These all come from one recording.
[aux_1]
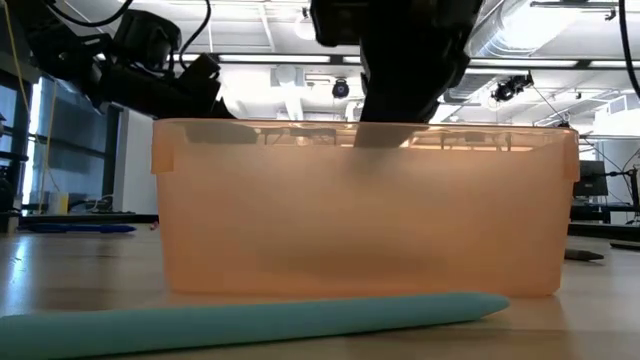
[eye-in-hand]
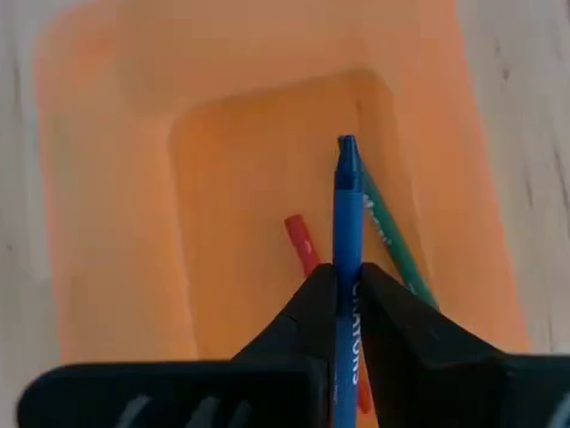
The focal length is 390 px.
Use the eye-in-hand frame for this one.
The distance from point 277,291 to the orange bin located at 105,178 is 4in.
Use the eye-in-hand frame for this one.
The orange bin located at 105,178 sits 8in from the camera.
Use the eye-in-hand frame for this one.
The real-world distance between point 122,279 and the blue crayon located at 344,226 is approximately 5in.
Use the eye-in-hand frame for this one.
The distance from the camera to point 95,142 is 8in.
